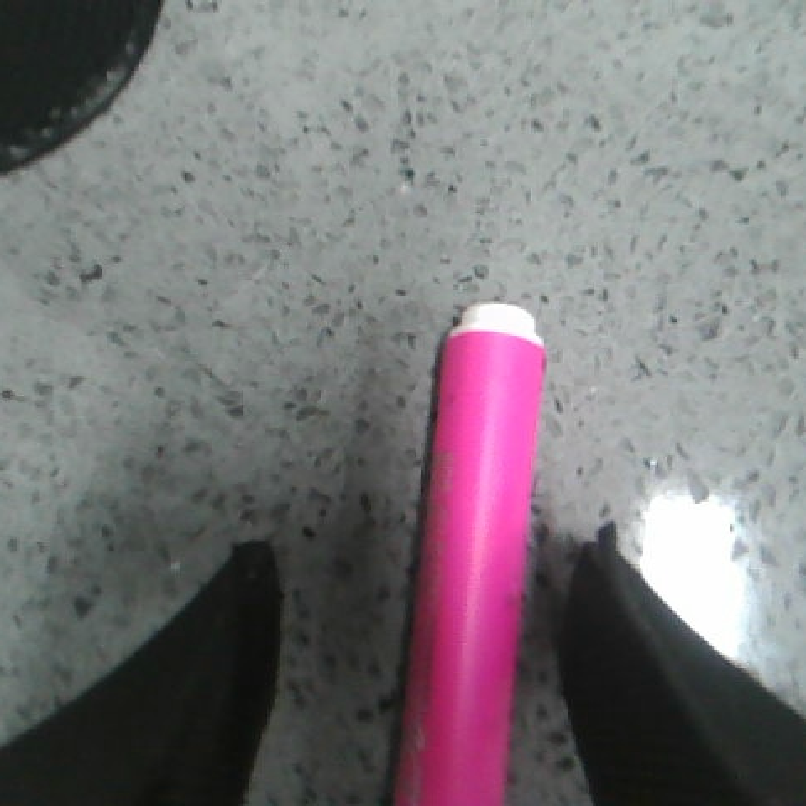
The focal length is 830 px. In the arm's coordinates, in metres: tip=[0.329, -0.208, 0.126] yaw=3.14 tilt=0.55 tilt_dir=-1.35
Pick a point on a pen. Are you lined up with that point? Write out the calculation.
Pen: pixel (477, 571)
Going straight down, the gripper lands at: (427, 602)
Offset right in the image ≈ 0.008 m
Offset up in the image ≈ 0.004 m
Image right, in the arm's axes = (cos(yaw), sin(yaw)) = (cos(3.14), sin(3.14)) = (-1.000, 0.002)
Image up, in the arm's axes = (-sin(yaw), cos(yaw)) = (-0.002, -1.000)
Move = offset right × image right + offset up × image up = 0.008 × (-1.000, 0.002) + 0.004 × (-0.002, -1.000) = (-0.008, -0.004) m
New position = tip + move = (0.329, -0.208) + (-0.008, -0.004) = (0.321, -0.212) m
Length of the move = √((-0.008)² + (-0.004)²) = 0.009 m
Lined up (within 0.02 m)? 0.009 < 0.02, so yes
